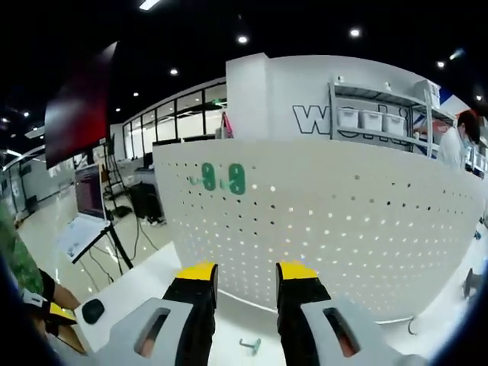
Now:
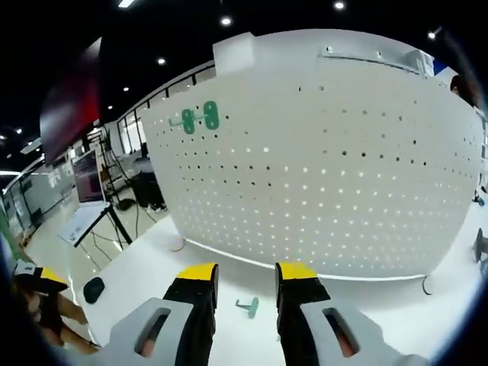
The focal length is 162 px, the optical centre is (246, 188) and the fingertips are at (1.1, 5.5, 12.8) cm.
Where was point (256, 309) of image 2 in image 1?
[259, 347]
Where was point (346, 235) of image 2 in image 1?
[343, 275]
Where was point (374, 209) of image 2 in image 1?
[373, 252]
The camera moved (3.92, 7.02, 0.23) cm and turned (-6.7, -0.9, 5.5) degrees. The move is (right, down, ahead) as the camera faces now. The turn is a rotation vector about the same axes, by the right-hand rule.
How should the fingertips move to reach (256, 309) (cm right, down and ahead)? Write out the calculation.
Same point in image 1: (259, 347)
Lens distortion: too large to triangulate
Estimated depth: about 23.6 cm
Right of the camera: about 1.9 cm
Down from the camera: about 22.2 cm
From the fingertips = (right, down, depth) - fingertips = (1.9, 22.2, 23.6) - (1.1, 5.5, 12.8) = (0.8, 16.7, 10.8) cm
Is that point where the fingertips would close? no
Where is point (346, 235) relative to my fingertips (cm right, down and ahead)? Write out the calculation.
Same point in image 1: (343, 275)
Lens distortion: too large to triangulate
Estimated depth: about 21.2 cm
Right of the camera: about 15.8 cm
Down from the camera: about 7.5 cm
From the fingertips = (right, down, depth) - fingertips = (15.8, 7.5, 21.2) - (1.1, 5.5, 12.8) = (14.7, 2.0, 8.4) cm
Is that point where the fingertips would close? no
